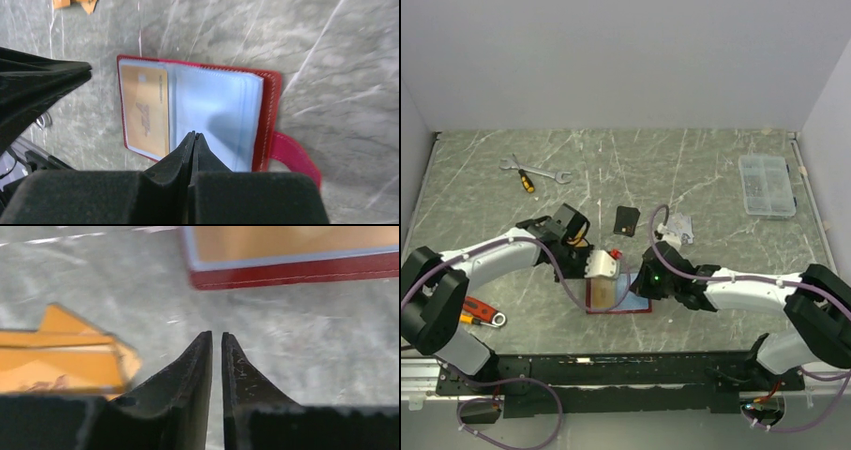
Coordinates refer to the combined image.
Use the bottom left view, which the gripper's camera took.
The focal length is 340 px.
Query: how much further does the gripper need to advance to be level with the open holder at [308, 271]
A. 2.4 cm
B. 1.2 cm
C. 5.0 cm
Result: A
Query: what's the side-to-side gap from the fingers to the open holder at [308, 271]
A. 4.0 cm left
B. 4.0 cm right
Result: B
